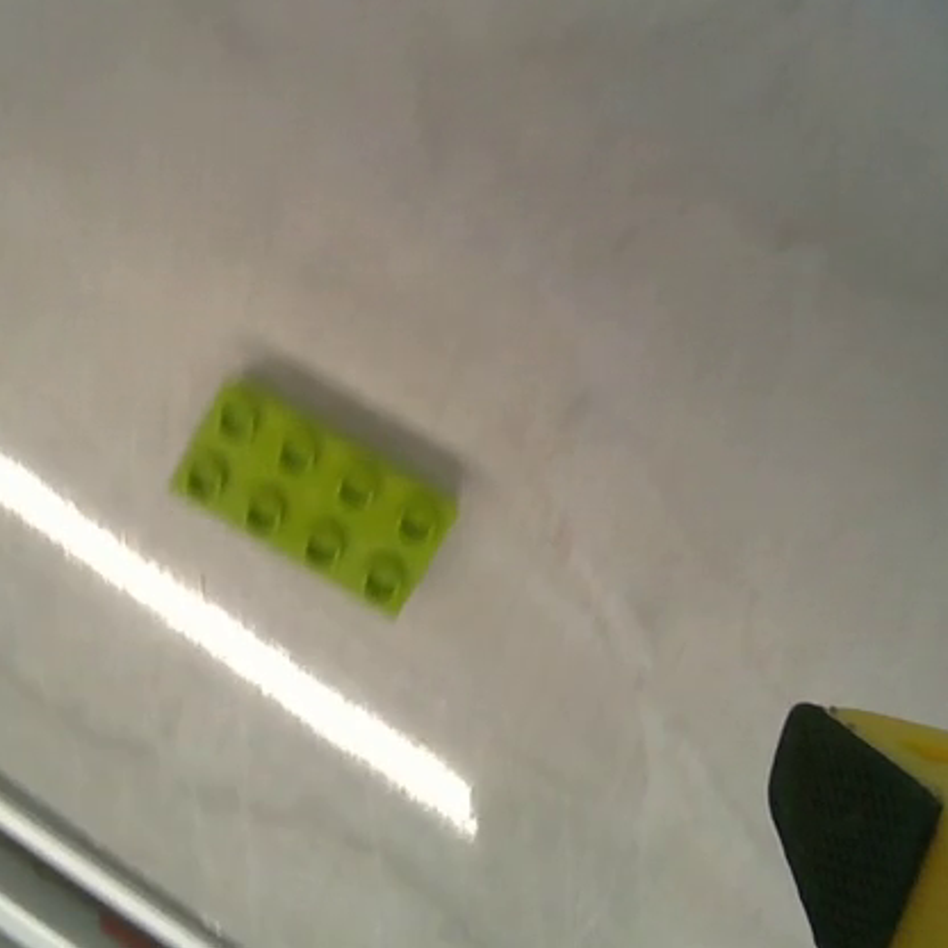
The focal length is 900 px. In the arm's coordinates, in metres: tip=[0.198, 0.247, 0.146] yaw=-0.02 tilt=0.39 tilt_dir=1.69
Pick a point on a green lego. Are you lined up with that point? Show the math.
Green lego: pixel (315, 495)
Spot straight below the gripper: (385, 536)
Offset right in the picture ≈ -0.016 m
Offset up in the picture ≈ 0.010 m
Picture right, in the arm's axes = (cos(yaw), sin(yaw)) = (cos(-0.02), sin(-0.02)) = (1.000, -0.020)
Picture up, in the arm's axes = (-sin(yaw), cos(yaw)) = (0.020, 1.000)
Move = offset right * picture right + offset up * picture up = -0.016 * (1.000, -0.020) + 0.010 * (0.020, 1.000) = (-0.016, 0.010) m
New position = tip + move = (0.198, 0.247) + (-0.016, 0.010) = (0.182, 0.257) m
Distance to move = sqrt((-0.016)^2 + 0.010^2) = 0.019 m
Lined up (within 0.02 m)? 0.019 < 0.02, so yes
